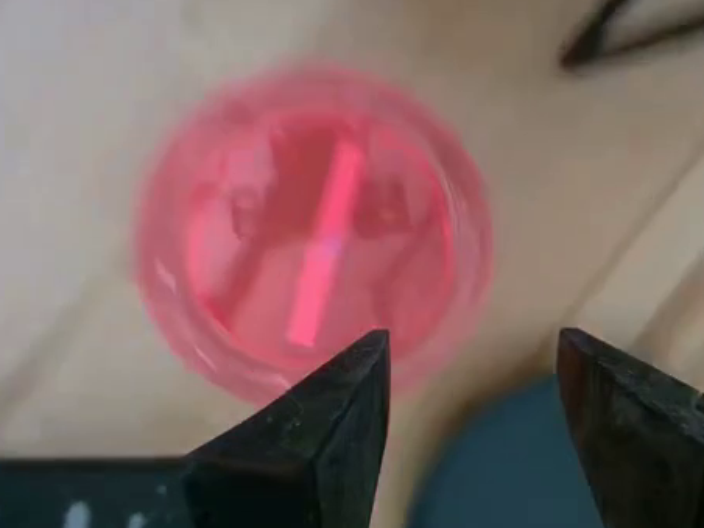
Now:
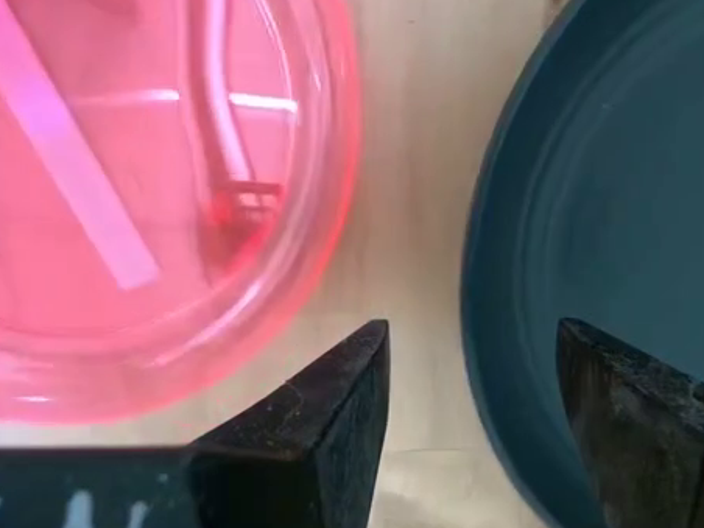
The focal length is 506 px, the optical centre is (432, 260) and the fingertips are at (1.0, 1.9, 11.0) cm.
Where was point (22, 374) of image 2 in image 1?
[211, 358]
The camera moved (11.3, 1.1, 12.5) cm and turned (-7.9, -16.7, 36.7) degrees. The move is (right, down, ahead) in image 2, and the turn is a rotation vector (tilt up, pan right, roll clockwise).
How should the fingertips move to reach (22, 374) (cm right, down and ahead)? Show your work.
In image 1: (211, 358)
Lens distortion: small
Corrected for the turn = (211, 358) rotated by (7.9, 16.7, -36.7) degrees = (436, 346)
Shift in x = 436 − 22 = 414 px
Pixels from centre = 436 − 432 = 4 px
Depth = (focal length × move right − pixels from centre × move ahead) / shift = (506 × 11.3 − 4 × 12.5) / 414 = (5717.8 − 50) / 414 = 5667.8 / 414 = 13.7 cm
Right of the camera ≈ -11.3 cm
Down from the camera ≈ 3.1 cm
Offset = (right, down, depth) − fingertips = (-11.3, 3.1, 13.7) − (1.0, 1.9, 11.0) = (-12.3, 1.2, 2.7) cm
If I closed now, would that point be between the fingertips? no
